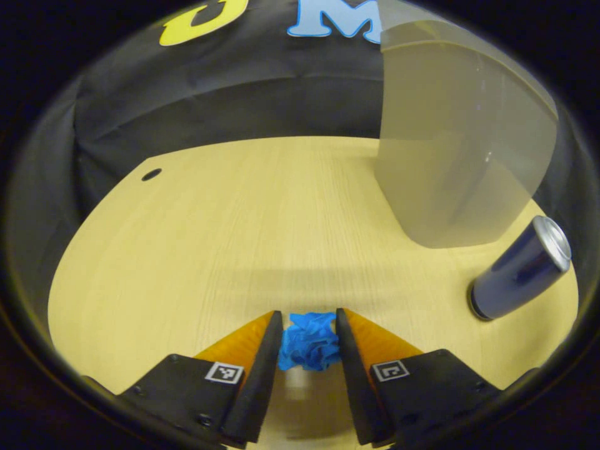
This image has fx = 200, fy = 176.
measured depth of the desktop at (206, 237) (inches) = 9.0
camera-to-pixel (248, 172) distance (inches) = 13.7
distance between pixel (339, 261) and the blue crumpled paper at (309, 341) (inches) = 3.9
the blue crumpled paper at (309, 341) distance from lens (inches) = 4.6
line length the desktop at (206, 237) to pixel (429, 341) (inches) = 10.7
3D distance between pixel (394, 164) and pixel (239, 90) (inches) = 18.6
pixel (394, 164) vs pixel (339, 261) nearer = pixel (339, 261)
